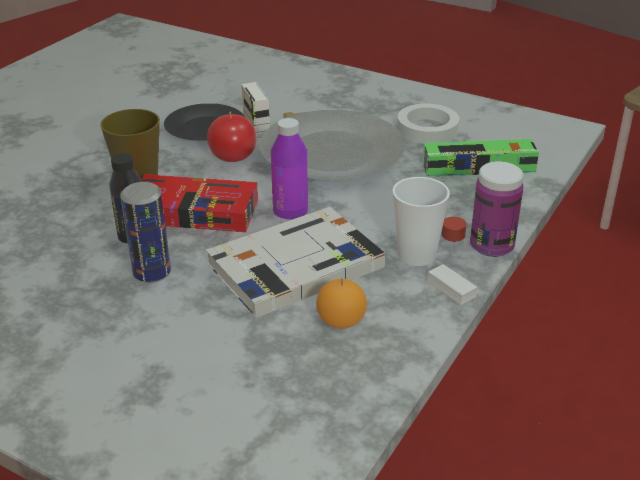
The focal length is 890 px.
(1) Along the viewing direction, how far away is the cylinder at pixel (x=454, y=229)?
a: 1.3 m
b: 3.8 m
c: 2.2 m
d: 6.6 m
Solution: a
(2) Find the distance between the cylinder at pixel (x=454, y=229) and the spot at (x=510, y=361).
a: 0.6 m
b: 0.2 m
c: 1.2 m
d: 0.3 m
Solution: c
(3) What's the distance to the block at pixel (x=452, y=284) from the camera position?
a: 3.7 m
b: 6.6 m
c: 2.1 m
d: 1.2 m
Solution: d
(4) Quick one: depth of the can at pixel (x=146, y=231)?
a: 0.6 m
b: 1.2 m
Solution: b
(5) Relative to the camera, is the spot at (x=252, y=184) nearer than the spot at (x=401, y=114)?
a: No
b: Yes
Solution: b
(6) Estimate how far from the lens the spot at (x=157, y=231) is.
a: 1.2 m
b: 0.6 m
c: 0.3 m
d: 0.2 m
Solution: a
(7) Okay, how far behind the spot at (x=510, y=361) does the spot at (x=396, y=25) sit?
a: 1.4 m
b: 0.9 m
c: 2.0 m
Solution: c
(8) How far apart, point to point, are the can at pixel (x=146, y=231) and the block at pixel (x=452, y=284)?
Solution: 0.4 m
